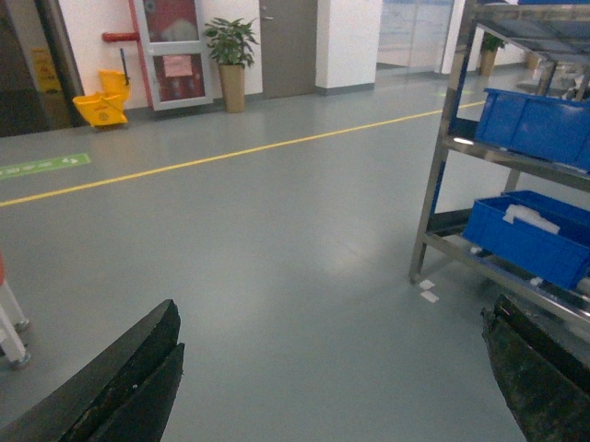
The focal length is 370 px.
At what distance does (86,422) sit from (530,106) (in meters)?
1.40

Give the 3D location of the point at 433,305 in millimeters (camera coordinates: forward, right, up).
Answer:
(1585, 552, -320)

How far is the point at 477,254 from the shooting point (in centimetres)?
149.6

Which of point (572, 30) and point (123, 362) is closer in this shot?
point (123, 362)

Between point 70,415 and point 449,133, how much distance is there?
1445 mm

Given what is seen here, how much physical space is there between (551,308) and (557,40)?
873mm

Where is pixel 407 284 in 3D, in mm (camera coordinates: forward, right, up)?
(1704, 474, -251)

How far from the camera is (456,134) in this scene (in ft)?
4.47

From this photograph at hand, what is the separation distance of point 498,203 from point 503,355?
166.8 cm

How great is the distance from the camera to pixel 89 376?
0.07 meters

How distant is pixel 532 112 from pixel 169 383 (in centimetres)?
136.7

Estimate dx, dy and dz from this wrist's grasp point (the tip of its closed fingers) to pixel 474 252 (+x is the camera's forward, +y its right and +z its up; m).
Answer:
(1.379, 0.668, -0.067)

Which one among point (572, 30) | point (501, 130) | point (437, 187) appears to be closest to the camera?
point (572, 30)

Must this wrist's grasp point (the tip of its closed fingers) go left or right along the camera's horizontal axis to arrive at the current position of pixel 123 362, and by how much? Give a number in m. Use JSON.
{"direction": "left", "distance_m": 0.045}

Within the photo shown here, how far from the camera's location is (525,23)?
1086 mm

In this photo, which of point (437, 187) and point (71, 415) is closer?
point (71, 415)

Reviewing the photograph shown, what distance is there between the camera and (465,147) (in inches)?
50.94

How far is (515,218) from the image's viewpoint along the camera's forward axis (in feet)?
4.45

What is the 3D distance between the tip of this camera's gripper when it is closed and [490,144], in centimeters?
138.2

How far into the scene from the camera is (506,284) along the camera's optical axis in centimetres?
132.0

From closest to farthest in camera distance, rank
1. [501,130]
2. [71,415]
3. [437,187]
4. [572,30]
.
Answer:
[71,415], [572,30], [501,130], [437,187]

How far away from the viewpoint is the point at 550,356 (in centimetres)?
7.9

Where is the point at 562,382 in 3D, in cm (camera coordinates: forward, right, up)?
(7.6, 5.3, -3.1)

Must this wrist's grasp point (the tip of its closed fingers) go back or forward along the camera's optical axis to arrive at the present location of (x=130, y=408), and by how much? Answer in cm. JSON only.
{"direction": "back", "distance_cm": 2.5}

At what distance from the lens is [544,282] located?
1354 millimetres

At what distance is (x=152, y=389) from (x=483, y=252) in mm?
1617

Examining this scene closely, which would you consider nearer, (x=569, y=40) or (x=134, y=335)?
(x=134, y=335)
